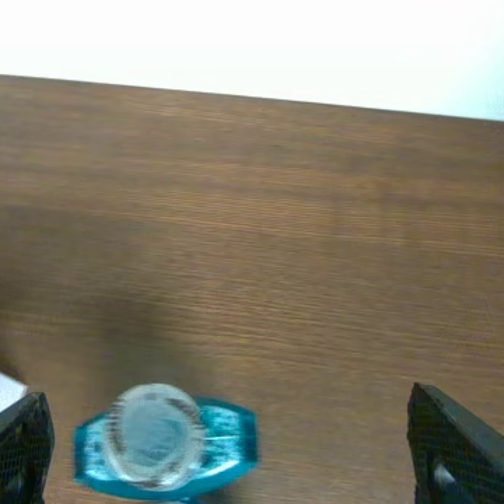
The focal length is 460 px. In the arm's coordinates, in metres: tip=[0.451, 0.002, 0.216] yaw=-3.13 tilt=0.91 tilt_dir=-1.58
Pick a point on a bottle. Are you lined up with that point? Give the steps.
Bottle: pixel (165, 448)
Where the gripper would land if it went straight down: (207, 441)
Error right in the image: about -0.013 m
Error up in the image: about -0.002 m
Image right, in the arm's axes = (cos(yaw), sin(yaw)) = (cos(-3.13), sin(-3.13)) = (-1.000, -0.012)
Image up, in the arm's axes = (-sin(yaw), cos(yaw)) = (0.012, -1.000)
Move = error right * image right + error up * image up = -0.013 * (-1.000, -0.012) + (-0.002) * (0.012, -1.000) = (0.013, 0.002) m
Target = tip + move = (0.451, 0.002) + (0.013, 0.002) = (0.464, 0.004) m
Length of the move = sqrt(0.013^2 + 0.002^2) = 0.013 m
Lined up (within 0.02 m)? 0.013 < 0.02, so yes
